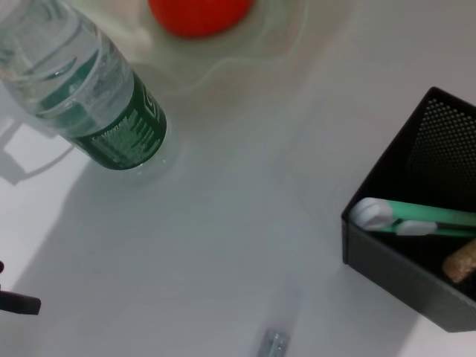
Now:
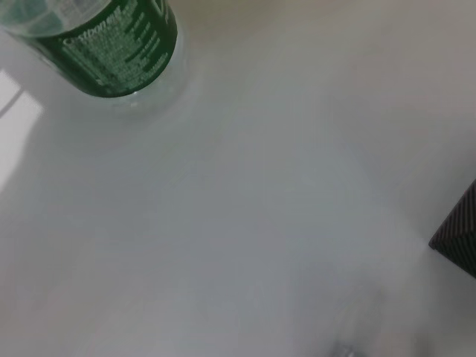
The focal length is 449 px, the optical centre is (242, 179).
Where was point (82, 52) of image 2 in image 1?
[103, 144]
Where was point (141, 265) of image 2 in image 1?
[144, 287]
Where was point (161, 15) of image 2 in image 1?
[154, 117]
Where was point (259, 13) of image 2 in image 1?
[225, 107]
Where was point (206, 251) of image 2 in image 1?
[189, 274]
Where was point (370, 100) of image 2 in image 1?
[301, 163]
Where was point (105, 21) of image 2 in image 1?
[117, 125]
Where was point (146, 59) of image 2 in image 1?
[145, 144]
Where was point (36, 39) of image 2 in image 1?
[75, 138]
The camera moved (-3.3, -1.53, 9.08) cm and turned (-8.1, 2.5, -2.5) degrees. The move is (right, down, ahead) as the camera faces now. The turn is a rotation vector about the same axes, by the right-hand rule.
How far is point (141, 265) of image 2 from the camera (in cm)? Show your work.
Same point in image 1: (144, 287)
Lens distortion: small
Corrected for the turn = (144, 287) rotated by (8.1, -2.5, 2.5) degrees = (123, 218)
Shift in y = 218 − 265 = -47 px
Pixels from centre = 218 − 179 = 39 px
Depth = (focal length × move down − pixels from centre × move ahead) ÷ shift = (449 × (-1.53) − 39 × 9.08) ÷ (-47) = (-686.97 − 354.12) ÷ (-47) = -1041.09 ÷ (-47) = 22.2 cm
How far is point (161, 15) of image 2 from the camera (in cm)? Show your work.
Same point in image 1: (154, 117)
Lens distortion: small
Corrected for the turn = (154, 117) rotated by (8.1, -2.5, 2.5) degrees = (135, 45)
Shift in y = 45 − 15 = 30 px
Pixels from centre = 45 − 179 = -134 px
Depth = (focal length × move down − pixels from centre × move ahead) ÷ shift = (449 × (-1.53) − (-134) × 9.08) ÷ 30 = (-686.97 − (-1216.72)) ÷ 30 = 529.75 ÷ 30 = 17.7 cm
